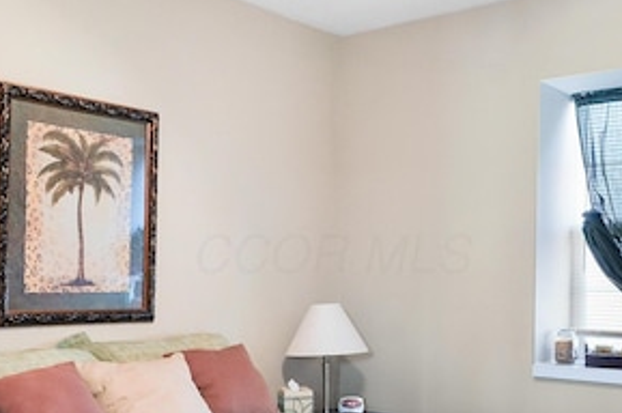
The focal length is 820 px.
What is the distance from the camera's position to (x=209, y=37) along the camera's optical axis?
382 centimetres

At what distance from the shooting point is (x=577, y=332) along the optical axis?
396 cm

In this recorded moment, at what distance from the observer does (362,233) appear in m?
4.32

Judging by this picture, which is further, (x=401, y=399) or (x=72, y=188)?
(x=401, y=399)

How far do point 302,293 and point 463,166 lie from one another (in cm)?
105

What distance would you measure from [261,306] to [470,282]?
102 cm

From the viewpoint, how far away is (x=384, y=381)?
4.16 m

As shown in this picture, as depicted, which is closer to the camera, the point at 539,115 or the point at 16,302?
the point at 16,302

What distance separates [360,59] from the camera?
4413 millimetres

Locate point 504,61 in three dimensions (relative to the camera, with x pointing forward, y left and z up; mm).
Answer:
(3857, -905, 673)

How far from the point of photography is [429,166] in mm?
4085

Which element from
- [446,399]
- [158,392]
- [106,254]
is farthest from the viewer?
[446,399]

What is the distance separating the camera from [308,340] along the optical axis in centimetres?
384

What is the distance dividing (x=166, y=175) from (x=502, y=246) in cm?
156

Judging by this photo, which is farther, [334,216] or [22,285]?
[334,216]

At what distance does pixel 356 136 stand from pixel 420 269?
81 centimetres

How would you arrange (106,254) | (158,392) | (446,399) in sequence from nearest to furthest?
(158,392)
(106,254)
(446,399)

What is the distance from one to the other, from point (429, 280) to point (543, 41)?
124 cm

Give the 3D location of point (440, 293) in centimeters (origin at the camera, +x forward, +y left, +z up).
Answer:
(400, -63, -43)

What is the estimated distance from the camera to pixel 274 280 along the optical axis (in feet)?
13.4

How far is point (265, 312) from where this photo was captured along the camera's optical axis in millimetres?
4027

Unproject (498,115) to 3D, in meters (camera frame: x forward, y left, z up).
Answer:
(3.86, -0.88, 0.43)

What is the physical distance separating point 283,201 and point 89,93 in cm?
120
